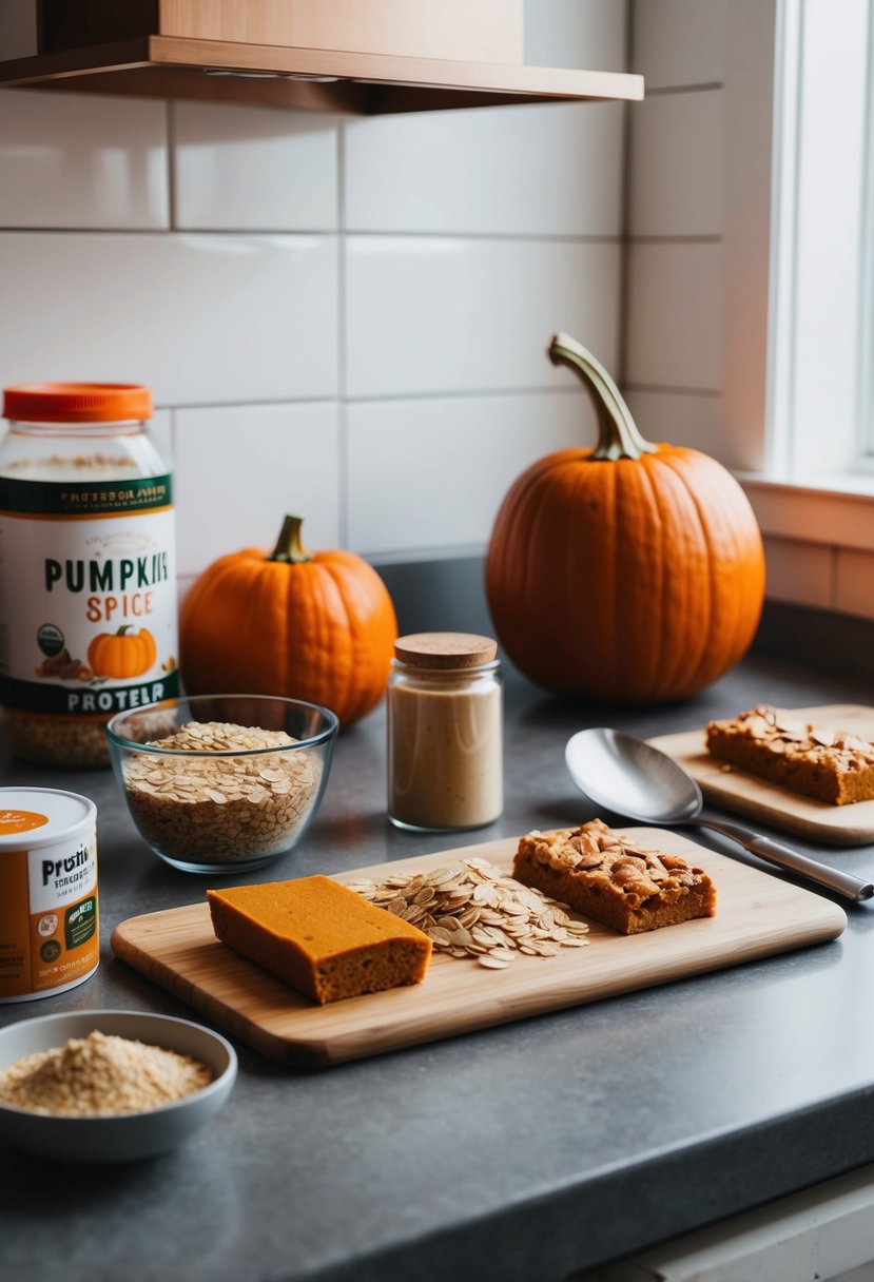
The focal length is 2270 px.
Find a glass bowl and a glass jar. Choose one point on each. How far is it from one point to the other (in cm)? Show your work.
Glass bowl: at (221, 777), depth ≈ 134.4 cm
Glass jar: at (444, 732), depth ≈ 142.8 cm
Difference across the image ≈ 13.4 cm
Depth difference = 142.8 - 134.4 = 8.4 cm
Total distance = √(difference across the image² + depth difference²) = √(13.4² + 8.4²) = 15.8 cm
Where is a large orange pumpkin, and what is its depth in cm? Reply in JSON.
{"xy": [624, 562], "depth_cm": 167.7}
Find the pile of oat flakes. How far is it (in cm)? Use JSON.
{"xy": [477, 912], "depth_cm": 123.7}
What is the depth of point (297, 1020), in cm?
114.5
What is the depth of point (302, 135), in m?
1.76
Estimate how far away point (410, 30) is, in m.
1.49
